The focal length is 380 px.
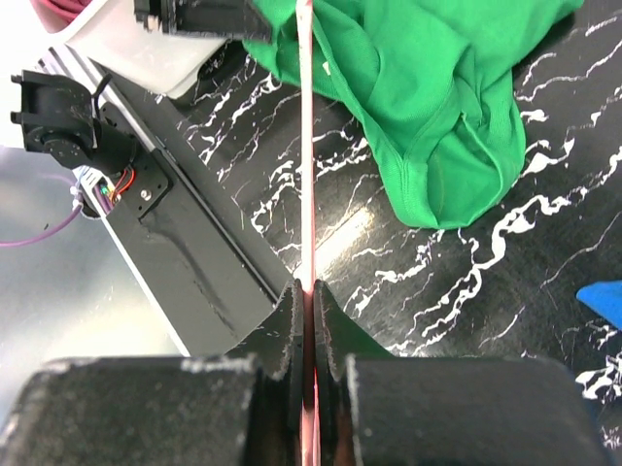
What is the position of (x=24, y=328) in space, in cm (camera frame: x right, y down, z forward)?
(-43.0, 13.6, 55.7)

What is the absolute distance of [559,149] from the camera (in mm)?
351

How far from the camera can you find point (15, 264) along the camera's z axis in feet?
1.938

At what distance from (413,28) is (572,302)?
293 mm

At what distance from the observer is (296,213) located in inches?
17.12

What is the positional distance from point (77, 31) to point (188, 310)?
31.3 centimetres

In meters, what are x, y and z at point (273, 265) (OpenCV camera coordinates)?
(-0.047, 0.032, 0.437)

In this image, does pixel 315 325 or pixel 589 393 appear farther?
pixel 589 393

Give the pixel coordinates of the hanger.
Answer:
(306, 146)

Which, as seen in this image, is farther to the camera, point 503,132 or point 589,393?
point 503,132

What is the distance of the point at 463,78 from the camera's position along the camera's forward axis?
362 mm

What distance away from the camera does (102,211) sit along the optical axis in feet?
1.781

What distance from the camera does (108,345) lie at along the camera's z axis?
1.635ft

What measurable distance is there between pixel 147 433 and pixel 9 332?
0.712 meters

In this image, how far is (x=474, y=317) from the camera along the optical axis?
35.1 cm

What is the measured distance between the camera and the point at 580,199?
0.338 m

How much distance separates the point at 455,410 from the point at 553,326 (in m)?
0.362

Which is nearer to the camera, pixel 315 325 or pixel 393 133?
pixel 315 325
